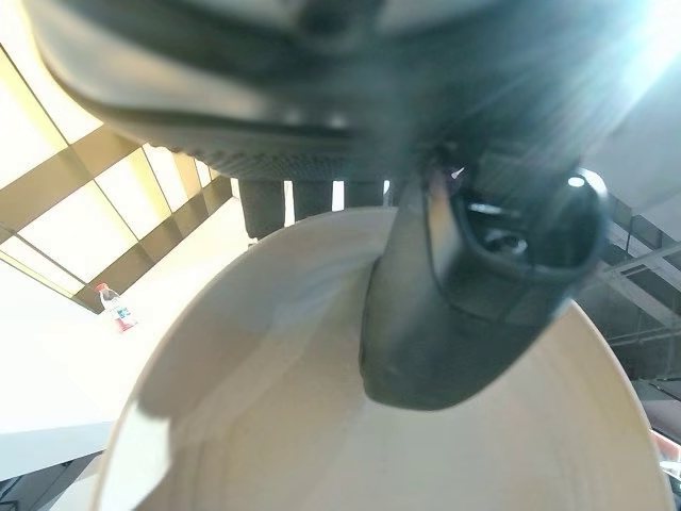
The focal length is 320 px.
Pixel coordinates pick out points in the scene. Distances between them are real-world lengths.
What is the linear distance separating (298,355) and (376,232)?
4.9 cm

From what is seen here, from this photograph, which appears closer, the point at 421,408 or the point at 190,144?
the point at 190,144

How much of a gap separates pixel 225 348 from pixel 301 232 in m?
0.04

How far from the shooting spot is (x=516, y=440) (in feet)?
0.44

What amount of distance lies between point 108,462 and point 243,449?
0.118 ft

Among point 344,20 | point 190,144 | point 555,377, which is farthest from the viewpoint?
point 555,377

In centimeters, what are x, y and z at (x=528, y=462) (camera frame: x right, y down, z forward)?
(7.1, 7.8, 13.2)

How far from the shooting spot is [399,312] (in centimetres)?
7.6

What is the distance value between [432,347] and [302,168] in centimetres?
5.1

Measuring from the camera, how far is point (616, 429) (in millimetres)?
133

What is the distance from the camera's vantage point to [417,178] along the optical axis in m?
0.06

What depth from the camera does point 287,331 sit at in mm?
106

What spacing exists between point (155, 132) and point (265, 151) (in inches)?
0.78

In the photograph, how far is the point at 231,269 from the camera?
92 mm

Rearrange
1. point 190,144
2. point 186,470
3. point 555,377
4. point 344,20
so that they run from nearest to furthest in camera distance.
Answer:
point 344,20
point 190,144
point 186,470
point 555,377

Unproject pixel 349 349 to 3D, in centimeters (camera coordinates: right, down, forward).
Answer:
(-0.2, 2.8, 11.4)

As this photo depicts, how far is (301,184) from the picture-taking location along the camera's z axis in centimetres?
8.5

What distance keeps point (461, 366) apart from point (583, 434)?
105 millimetres

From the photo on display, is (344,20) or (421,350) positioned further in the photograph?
(421,350)

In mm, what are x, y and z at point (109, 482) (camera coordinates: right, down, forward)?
(-59, 51, 77)

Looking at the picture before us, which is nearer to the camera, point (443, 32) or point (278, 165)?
point (443, 32)

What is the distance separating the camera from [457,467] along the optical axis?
0.12m

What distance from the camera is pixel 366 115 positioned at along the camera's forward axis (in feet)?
0.18
